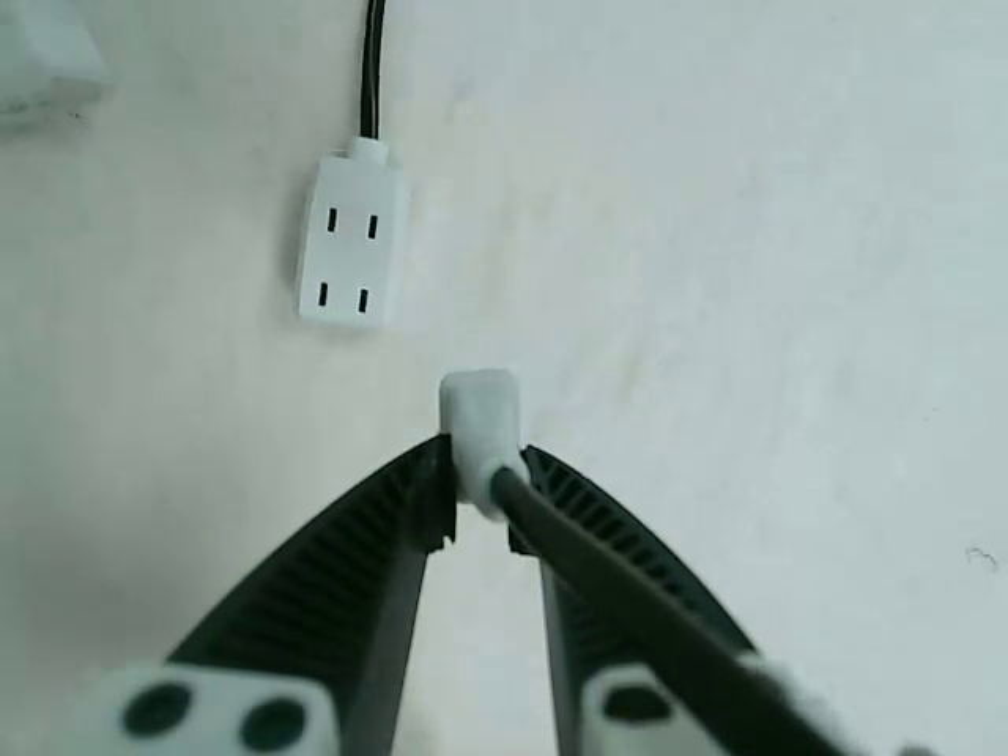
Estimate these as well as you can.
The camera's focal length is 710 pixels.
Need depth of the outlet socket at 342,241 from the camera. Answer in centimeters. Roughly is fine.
23 centimeters
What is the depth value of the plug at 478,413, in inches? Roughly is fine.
5 inches
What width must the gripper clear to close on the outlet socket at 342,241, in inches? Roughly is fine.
1 inch
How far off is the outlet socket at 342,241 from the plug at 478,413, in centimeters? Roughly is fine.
11 centimeters
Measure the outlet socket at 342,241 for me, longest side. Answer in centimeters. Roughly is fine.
6 centimeters
